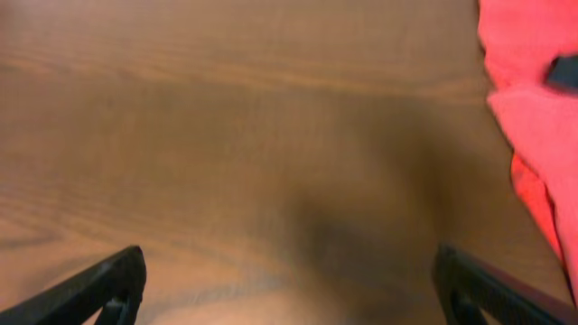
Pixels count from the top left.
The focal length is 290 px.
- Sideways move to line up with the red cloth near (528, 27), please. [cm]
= right by 23.9
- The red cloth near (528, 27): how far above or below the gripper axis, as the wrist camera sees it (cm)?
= up by 7.2
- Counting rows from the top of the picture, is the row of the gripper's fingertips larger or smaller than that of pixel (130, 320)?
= smaller
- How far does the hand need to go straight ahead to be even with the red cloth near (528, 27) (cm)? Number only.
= 24.7
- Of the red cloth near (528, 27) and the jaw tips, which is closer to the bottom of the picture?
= the jaw tips
